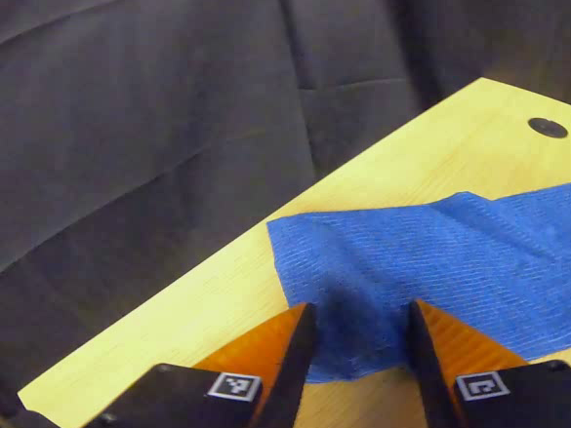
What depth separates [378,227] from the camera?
7.68 inches

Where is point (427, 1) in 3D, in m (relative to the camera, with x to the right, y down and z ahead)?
(0.216, -0.416, 0.373)

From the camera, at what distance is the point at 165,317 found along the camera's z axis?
181mm

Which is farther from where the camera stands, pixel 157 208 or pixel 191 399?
pixel 157 208

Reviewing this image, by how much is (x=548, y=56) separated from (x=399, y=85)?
0.981ft

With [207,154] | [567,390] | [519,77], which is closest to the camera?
[567,390]

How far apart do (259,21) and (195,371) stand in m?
0.569

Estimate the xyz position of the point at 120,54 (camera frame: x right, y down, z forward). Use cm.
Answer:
(-29.4, -28.5, 40.1)

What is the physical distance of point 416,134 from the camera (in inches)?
11.37

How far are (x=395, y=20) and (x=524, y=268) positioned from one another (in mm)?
533

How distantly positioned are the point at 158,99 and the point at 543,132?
1.881ft

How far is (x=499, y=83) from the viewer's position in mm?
381

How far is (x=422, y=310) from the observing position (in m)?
0.126

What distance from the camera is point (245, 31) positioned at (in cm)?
45.7

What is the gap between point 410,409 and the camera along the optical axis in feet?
0.366

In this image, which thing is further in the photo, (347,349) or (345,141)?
(345,141)

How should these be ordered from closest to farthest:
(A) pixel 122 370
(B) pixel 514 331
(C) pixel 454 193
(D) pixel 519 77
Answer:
(B) pixel 514 331, (A) pixel 122 370, (C) pixel 454 193, (D) pixel 519 77

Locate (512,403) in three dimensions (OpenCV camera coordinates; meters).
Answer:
(0.054, 0.059, 0.051)

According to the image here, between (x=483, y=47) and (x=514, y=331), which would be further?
(x=483, y=47)

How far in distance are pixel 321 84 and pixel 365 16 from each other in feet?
0.568

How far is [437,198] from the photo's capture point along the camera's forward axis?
0.705ft

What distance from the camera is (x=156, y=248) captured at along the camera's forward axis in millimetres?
600

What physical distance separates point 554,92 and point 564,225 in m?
0.350
